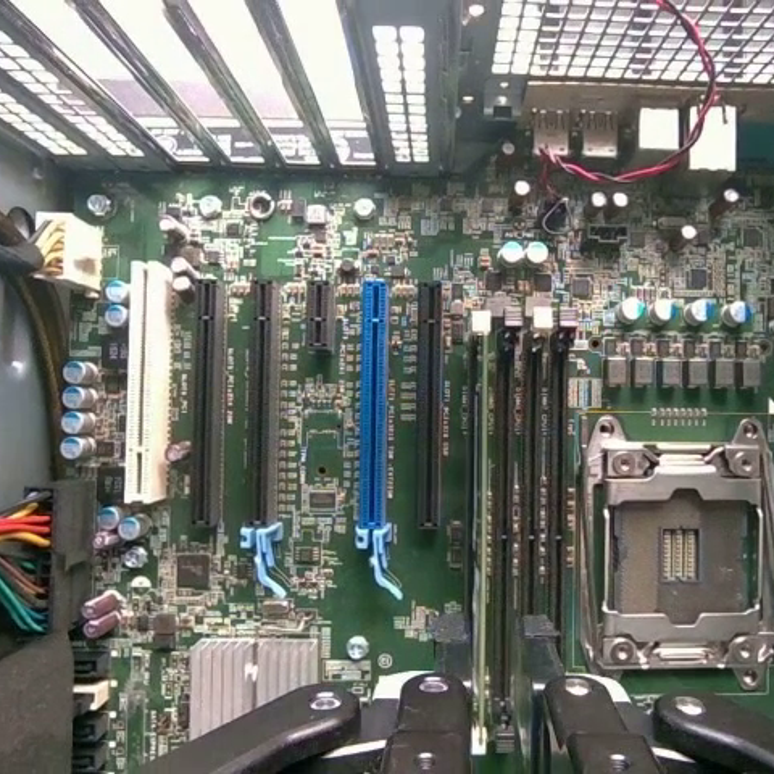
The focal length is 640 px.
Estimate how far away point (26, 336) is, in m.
0.228
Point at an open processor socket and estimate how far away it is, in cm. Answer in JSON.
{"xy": [686, 549], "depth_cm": 24.1}
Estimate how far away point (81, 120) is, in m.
0.202
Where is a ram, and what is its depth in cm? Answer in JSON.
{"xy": [479, 515], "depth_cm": 23.8}
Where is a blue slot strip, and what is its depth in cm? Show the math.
Pixel: (374, 403)
Edge pixels: (366, 279), (379, 585)
Apparent size = √((379 - 366)² + (585 - 279)²) = 306 px
Physical size ≈ 11.0 cm
Depth = focal length × physical size / apparent size = 640 × 11.0 / 306 = 23.0 cm
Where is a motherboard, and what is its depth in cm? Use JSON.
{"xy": [432, 241], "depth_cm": 24.5}
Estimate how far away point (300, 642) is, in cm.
23.4
